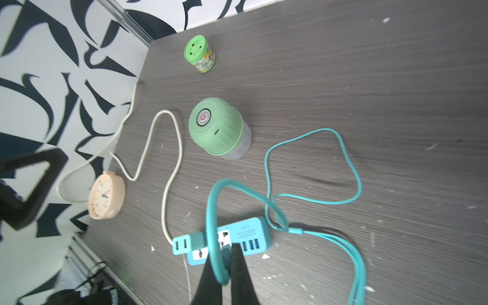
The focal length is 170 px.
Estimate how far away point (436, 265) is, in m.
0.195
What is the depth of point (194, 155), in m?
0.416
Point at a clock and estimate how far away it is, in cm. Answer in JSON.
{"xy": [107, 193], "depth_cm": 50.5}
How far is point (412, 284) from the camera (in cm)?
20.0
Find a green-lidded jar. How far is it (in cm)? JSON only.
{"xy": [219, 129], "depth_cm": 25.7}
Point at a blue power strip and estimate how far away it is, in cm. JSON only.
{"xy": [248, 232], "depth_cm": 27.8}
